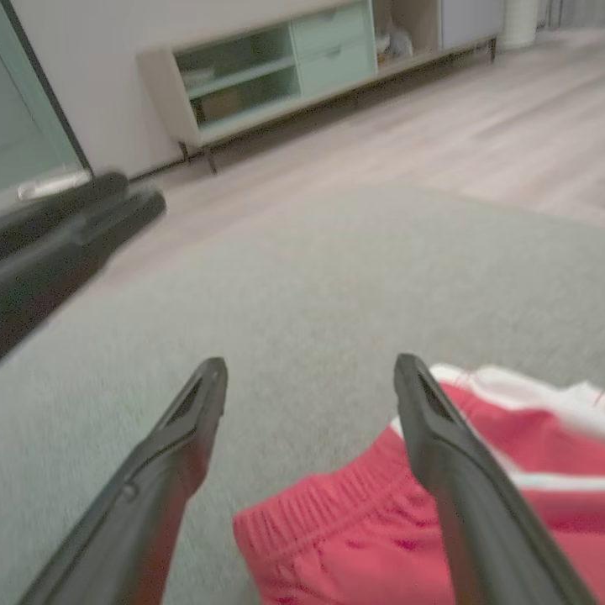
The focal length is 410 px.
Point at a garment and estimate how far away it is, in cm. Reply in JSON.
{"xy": [358, 519], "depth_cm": 13.4}
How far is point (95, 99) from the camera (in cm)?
177.9
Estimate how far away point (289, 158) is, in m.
1.834
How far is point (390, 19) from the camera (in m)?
2.214
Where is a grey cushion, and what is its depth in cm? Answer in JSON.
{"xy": [376, 271], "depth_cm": 30.2}
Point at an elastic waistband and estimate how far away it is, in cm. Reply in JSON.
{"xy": [302, 515], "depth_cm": 14.0}
